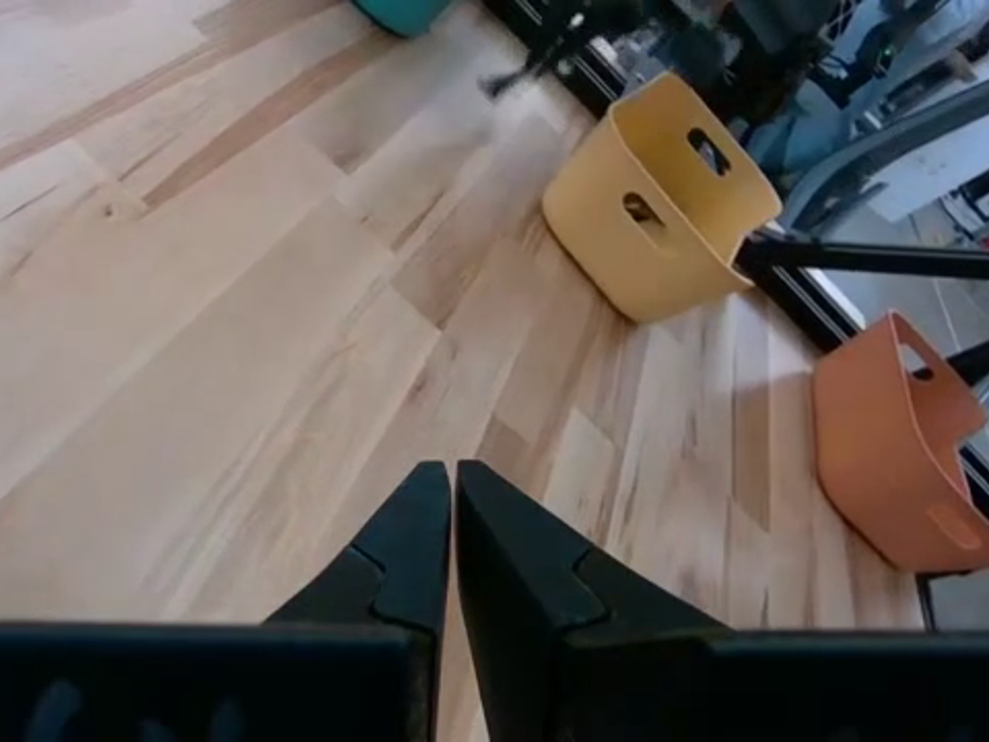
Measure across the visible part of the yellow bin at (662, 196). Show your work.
Actual size ≈ 13.5 cm
Opposite edges: (593, 126), (730, 291)
Size in the image = √((730 − 593)² + (291 − 126)²) = 214 px
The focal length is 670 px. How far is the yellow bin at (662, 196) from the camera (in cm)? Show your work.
Depth = focal length × actual size ÷ size in the image = 670 × 13.5 ÷ 214 = 42.3 cm
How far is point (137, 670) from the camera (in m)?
0.034
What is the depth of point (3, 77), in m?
0.267
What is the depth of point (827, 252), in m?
0.613
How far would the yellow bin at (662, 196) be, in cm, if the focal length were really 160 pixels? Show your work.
Depth = focal length × actual size ÷ size in the image = 160 × 13.5 ÷ 214 = 10.1 cm
